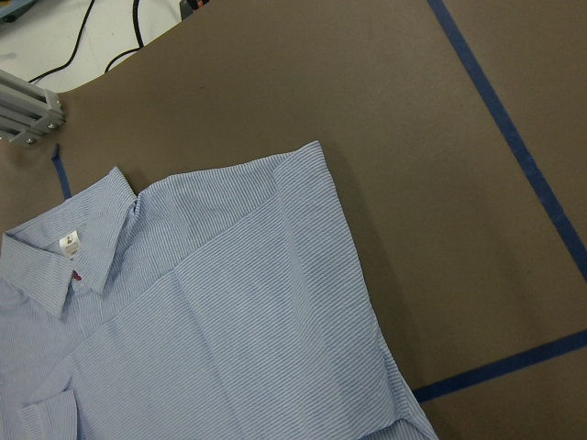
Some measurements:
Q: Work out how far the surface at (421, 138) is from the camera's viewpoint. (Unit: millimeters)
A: Maybe 334 millimeters.
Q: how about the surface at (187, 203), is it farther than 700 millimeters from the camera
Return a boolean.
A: False
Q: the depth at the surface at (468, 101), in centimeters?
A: It's roughly 32.6 centimeters from the lens.
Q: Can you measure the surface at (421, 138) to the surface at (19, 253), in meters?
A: Close to 0.424 meters.
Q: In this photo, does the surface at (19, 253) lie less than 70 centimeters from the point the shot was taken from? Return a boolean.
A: True
